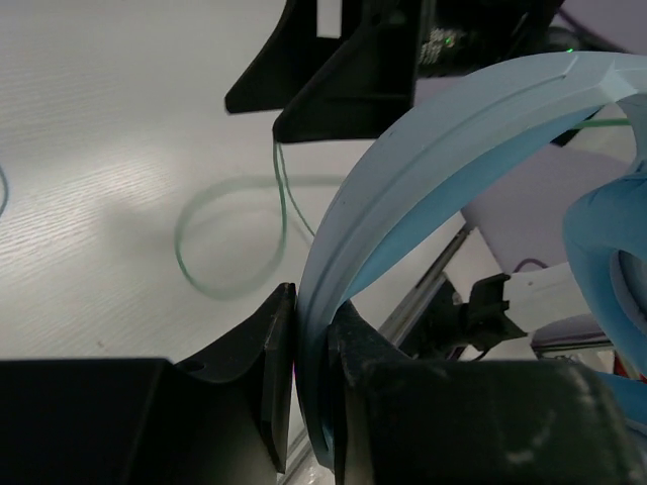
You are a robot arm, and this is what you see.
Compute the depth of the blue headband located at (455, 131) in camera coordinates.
8.9 centimeters.

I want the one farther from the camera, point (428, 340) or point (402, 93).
Point (428, 340), it's more distant.

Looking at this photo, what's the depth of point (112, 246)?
About 35.6 centimeters.

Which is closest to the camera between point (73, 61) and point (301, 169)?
Point (73, 61).

